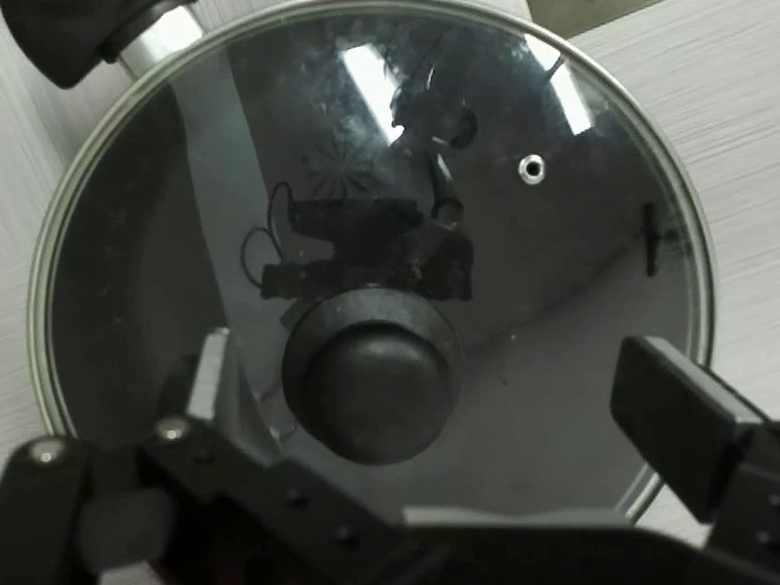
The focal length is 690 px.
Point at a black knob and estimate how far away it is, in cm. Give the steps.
Position in the image: (373, 348)
Edges: (283, 365), (460, 386)
Apparent size = √((460 - 283)² + (386 - 365)²) = 178 px
Physical size ≈ 5.5 cm
Depth = focal length · physical size / apparent size = 690 · 5.5 / 178 = 21.3 cm
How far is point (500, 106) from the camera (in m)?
0.230
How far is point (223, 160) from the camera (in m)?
0.252
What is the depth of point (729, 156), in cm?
34.1
